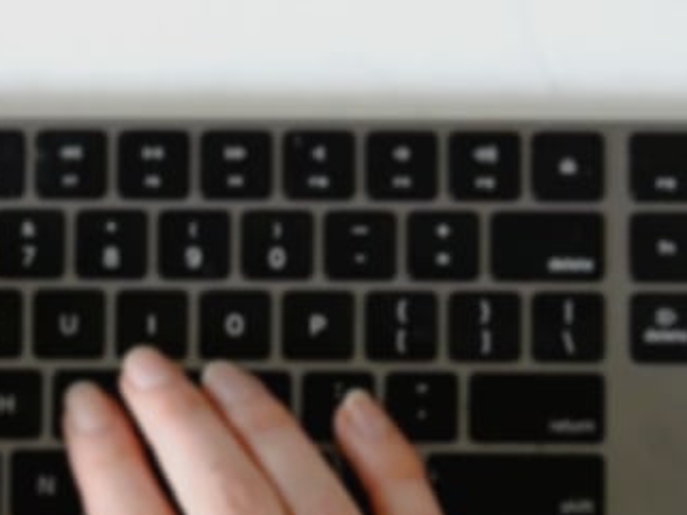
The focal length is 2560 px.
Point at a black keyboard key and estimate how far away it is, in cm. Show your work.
Position in the image: (518, 488)
Edges: (431, 481), (604, 490)
Span in the image = sqrt((604 - 431)^2 + (490 - 481)^2) = 173 px
Real span ≈ 4.0 cm
Depth = focal length * real span / span in the image = 2560 * 4.0 / 173 = 59.2 cm
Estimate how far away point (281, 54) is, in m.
0.60
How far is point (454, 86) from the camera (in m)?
0.60
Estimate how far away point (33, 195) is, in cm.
59.2
